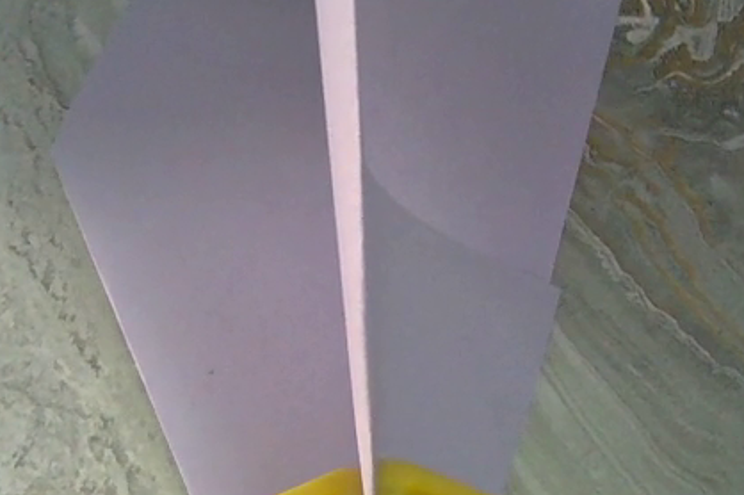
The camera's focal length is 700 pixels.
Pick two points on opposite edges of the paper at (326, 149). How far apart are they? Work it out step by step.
Actual size ~ 9.7 cm
Edges: (81, 96), (566, 202)
Size in the image = sqrt((566 - 81)**2 + (202 - 96)**2) = 496 px
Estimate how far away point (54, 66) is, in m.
0.143
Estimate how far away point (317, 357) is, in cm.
11.4
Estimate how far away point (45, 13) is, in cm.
14.6
